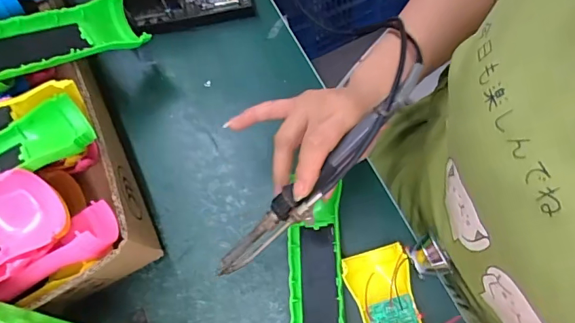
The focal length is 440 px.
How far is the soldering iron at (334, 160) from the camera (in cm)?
31.0
